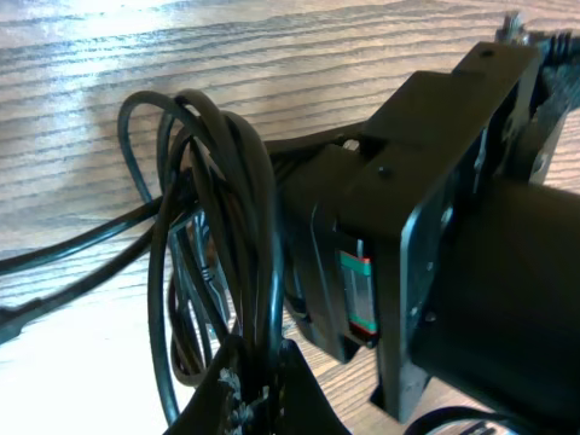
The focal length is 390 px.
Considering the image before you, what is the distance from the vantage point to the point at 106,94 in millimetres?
190

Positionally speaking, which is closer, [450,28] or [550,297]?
[550,297]

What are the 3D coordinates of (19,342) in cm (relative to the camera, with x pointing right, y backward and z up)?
(-14.3, -19.9, -6.6)

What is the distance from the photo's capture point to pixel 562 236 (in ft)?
0.277

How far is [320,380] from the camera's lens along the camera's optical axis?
1.112 ft

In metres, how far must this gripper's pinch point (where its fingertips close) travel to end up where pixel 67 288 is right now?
0.152

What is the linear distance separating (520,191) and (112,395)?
24.7 cm

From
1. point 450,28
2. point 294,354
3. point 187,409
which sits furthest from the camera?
point 450,28

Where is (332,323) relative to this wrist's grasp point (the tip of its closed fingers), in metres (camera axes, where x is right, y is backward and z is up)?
(0.017, -0.006, 0.007)

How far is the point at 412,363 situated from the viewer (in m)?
0.100

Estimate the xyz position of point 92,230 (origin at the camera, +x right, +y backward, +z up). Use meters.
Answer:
(-0.103, -0.199, -0.007)

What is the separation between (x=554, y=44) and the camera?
0.132 meters

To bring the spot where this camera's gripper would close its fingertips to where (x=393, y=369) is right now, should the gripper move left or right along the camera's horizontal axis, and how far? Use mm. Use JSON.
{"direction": "right", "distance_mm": 32}

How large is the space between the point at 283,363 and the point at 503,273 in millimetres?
49

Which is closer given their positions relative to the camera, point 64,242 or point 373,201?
point 373,201

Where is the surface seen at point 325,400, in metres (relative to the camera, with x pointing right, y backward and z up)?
(0.006, -0.065, -0.030)

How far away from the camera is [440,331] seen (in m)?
0.089

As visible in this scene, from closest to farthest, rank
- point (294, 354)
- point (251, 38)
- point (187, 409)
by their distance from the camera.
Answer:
1. point (187, 409)
2. point (294, 354)
3. point (251, 38)

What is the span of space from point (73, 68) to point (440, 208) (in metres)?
0.179

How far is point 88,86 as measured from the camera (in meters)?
0.184

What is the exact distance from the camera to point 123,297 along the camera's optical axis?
0.732ft

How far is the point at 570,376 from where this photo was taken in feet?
0.244

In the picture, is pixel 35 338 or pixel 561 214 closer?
pixel 561 214

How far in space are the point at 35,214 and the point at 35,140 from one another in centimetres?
3.6

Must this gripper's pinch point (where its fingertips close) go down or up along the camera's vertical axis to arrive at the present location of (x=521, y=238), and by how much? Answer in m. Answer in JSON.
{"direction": "up", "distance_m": 0.029}

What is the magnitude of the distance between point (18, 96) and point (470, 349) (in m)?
0.201

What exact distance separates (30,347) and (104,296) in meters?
0.045
